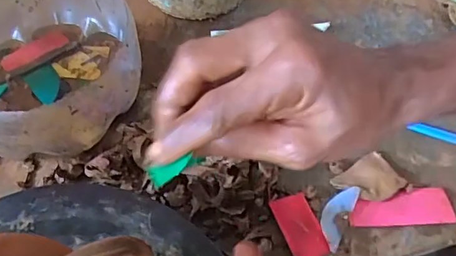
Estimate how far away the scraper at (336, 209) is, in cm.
50.6
